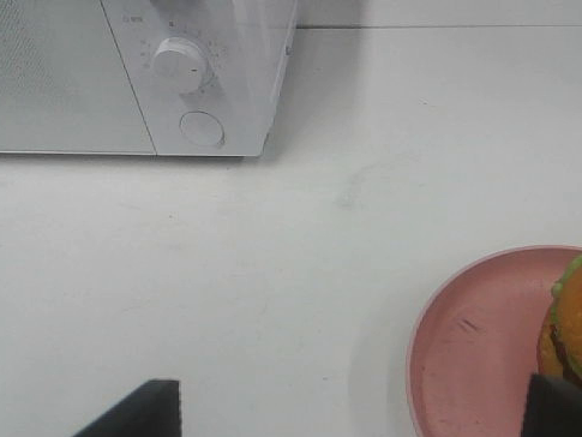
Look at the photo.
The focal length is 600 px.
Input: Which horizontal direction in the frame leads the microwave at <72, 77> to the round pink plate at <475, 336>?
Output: right
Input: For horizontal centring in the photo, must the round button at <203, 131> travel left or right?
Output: right
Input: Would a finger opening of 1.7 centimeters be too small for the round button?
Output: Yes.
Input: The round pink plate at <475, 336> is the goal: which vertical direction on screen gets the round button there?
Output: down
